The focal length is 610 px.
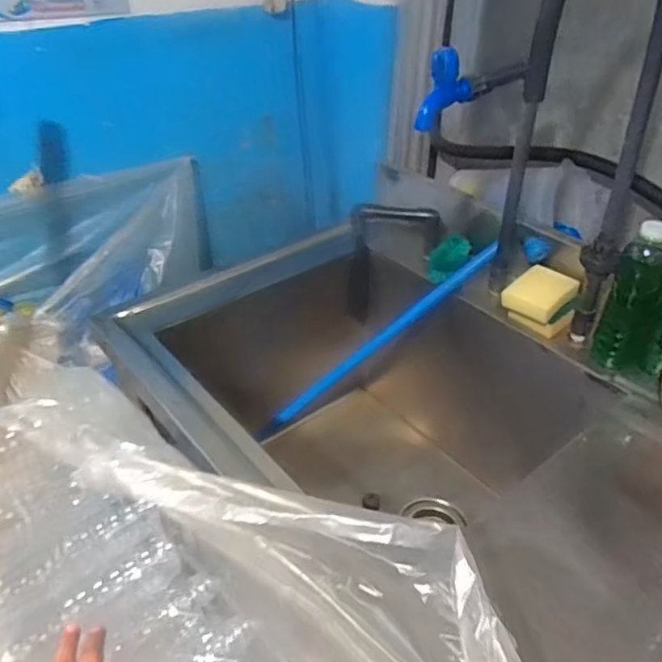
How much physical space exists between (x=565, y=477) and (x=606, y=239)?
30.4 centimetres

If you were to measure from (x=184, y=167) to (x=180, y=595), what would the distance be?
0.740 m

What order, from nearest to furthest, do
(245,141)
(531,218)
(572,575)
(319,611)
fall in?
(319,611)
(572,575)
(531,218)
(245,141)

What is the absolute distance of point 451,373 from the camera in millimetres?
1096

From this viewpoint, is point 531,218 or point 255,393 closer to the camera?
point 531,218

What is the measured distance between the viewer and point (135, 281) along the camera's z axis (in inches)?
41.61

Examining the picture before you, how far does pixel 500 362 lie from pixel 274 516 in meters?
0.617

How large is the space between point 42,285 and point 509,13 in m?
0.933

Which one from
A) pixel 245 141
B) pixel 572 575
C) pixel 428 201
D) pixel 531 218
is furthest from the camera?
pixel 245 141

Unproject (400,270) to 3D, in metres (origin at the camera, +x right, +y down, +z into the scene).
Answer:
(0.120, -0.105, 1.051)

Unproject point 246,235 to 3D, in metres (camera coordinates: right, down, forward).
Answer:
(-0.169, -0.192, 1.228)

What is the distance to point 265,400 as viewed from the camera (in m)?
1.214

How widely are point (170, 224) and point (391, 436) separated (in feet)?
1.947

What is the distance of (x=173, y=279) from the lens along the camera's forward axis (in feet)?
3.616

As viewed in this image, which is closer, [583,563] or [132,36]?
[583,563]

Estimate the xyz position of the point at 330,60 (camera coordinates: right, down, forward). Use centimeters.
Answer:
(-0.2, -50.9, 114.0)

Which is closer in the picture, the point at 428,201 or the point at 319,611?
the point at 319,611

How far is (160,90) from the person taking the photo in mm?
1078

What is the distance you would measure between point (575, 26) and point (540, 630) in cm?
81.4

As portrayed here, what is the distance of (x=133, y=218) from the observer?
1.050 meters

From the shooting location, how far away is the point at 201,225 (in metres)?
1.202

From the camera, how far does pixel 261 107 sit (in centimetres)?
112.2

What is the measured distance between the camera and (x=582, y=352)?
0.872 meters
